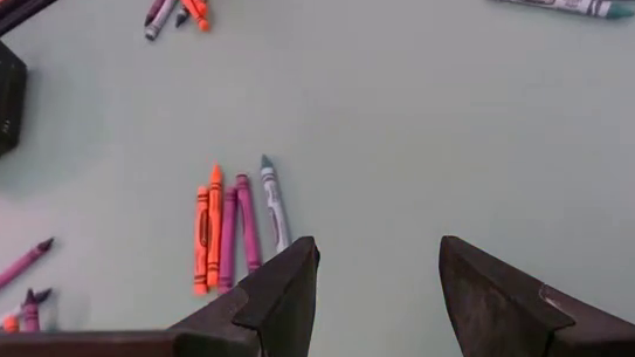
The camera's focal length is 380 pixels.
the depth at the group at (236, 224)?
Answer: 10.8 in.
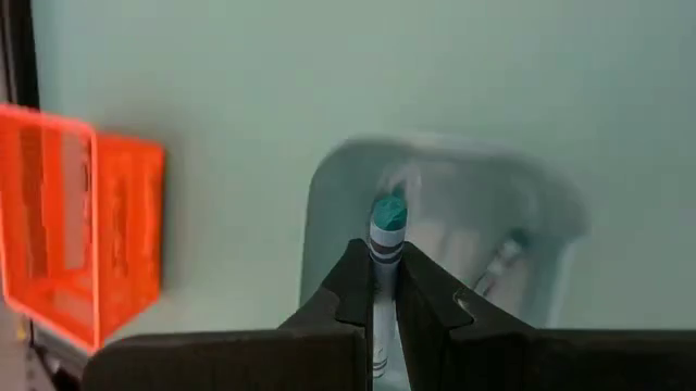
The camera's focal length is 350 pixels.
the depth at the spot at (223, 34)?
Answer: 8.4 in.
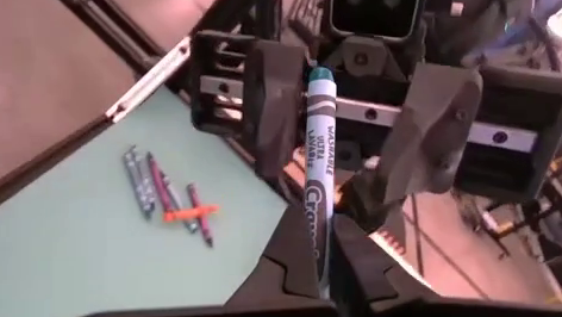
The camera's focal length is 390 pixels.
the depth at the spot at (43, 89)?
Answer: 58.7 in.
